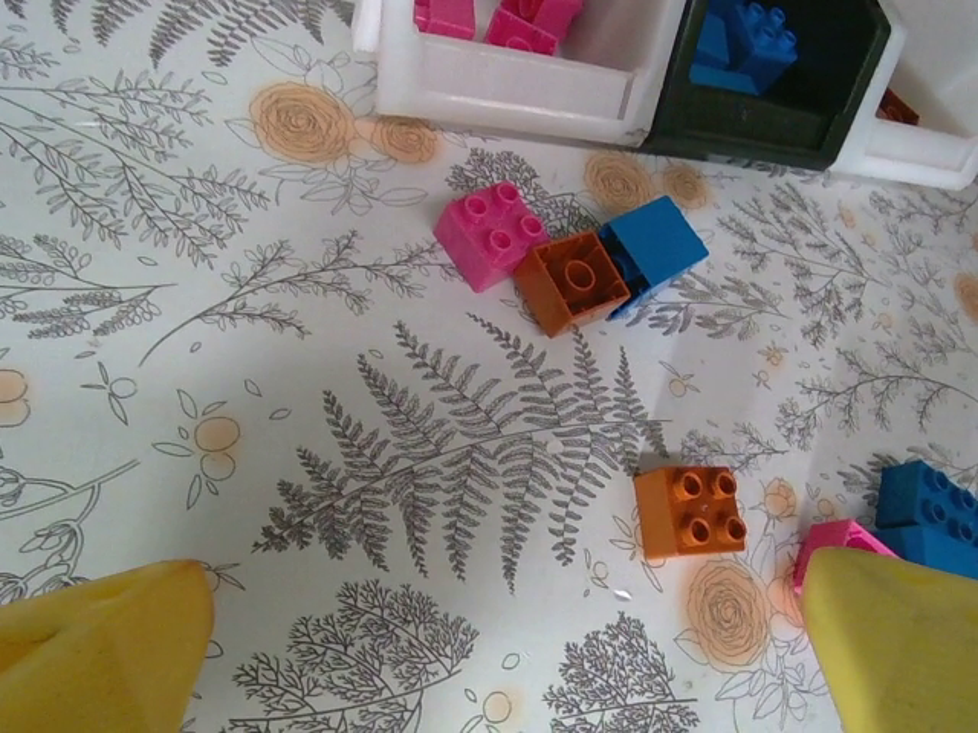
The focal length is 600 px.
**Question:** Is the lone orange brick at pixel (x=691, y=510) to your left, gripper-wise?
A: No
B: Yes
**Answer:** A: No

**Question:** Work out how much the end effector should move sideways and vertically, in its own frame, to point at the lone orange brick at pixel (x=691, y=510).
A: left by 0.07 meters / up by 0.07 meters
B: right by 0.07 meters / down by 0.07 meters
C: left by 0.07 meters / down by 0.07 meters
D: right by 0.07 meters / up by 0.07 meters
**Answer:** B: right by 0.07 meters / down by 0.07 meters

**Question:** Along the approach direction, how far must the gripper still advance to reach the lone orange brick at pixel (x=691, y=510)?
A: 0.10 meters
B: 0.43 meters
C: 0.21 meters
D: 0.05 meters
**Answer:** A: 0.10 meters

